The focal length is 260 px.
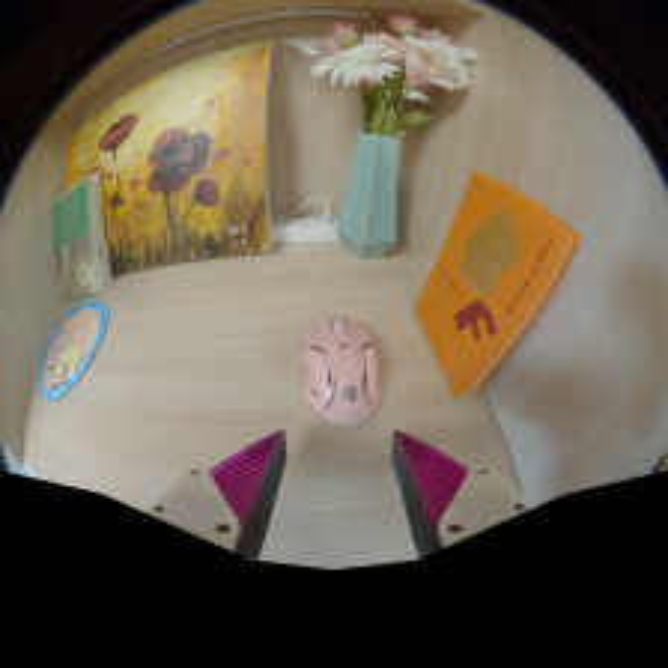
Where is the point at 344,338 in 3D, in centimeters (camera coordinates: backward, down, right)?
(-23.8, 0.5, 0.9)

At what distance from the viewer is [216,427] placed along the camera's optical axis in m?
0.205

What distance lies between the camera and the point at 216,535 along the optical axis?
0.061 m

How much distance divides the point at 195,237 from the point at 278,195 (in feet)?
0.566

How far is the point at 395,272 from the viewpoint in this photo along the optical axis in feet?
1.260

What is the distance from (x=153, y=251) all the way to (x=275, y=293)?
253 mm

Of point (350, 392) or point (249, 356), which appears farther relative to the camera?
point (249, 356)

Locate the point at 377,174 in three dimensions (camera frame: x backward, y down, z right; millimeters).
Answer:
(-294, -208, 56)

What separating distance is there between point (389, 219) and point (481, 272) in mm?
189

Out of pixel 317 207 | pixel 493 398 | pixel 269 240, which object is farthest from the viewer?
pixel 317 207

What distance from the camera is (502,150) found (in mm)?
163

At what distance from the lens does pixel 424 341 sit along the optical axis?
292mm

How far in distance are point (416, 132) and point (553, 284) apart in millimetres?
345

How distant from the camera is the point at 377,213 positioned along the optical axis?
0.331 m

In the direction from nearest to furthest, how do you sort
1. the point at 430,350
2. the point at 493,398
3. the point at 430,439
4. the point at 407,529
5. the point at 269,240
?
the point at 407,529 → the point at 430,439 → the point at 493,398 → the point at 430,350 → the point at 269,240

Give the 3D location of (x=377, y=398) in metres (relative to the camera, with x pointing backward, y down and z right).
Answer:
(-0.221, 0.057, 0.037)

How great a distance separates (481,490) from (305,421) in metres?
0.162

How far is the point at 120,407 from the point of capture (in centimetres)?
20.1

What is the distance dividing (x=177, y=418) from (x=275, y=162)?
1.393ft

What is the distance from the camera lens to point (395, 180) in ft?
1.004

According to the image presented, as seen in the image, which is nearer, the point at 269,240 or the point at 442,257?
the point at 442,257

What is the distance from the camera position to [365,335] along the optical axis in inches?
9.77
